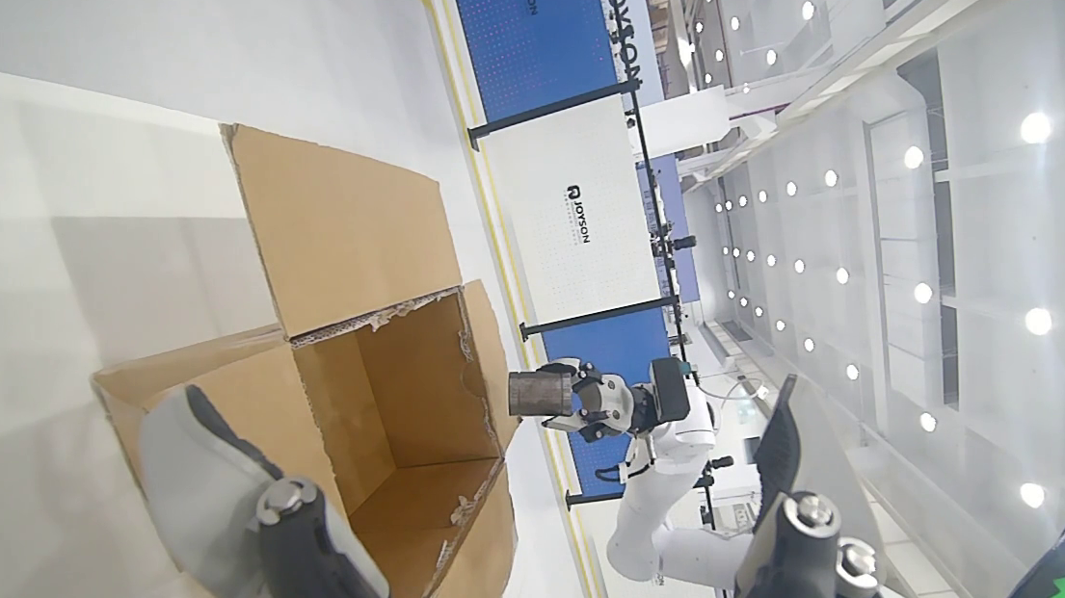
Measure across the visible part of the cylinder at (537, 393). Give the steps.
Actual size: about 7.0 cm
Opposite edges: (508, 393), (572, 393)
Size in the image = 572 - 508 = 64 px
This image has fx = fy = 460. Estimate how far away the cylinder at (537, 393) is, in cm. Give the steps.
Depth = focal length * actual size / size in the image = 460 * 7.0 / 64 = 50.3 cm
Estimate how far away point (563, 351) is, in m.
3.424
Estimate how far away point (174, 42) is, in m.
1.041
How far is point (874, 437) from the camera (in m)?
5.955
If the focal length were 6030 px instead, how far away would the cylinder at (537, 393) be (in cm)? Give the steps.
Depth = focal length * actual size / size in the image = 6030 * 7.0 / 64 = 659.5 cm
